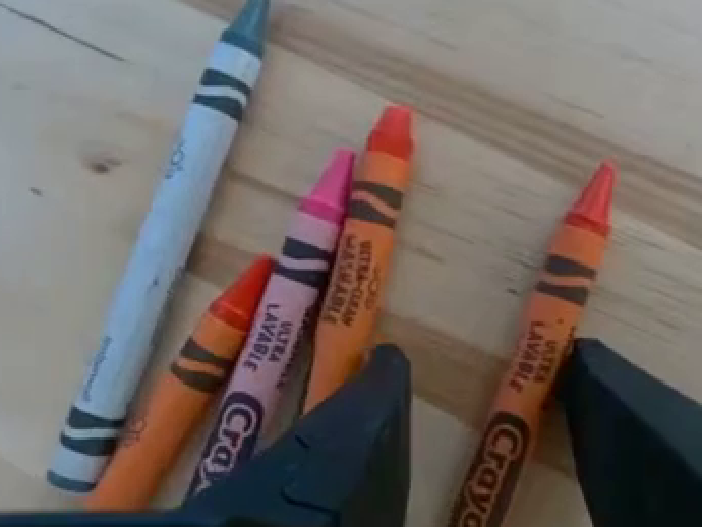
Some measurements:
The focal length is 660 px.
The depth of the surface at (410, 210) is 0.11 m.
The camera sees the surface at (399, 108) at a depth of 0.10 m.
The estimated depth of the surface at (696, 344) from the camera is 0.09 m.
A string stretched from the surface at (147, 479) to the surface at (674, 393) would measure 0.08 m.
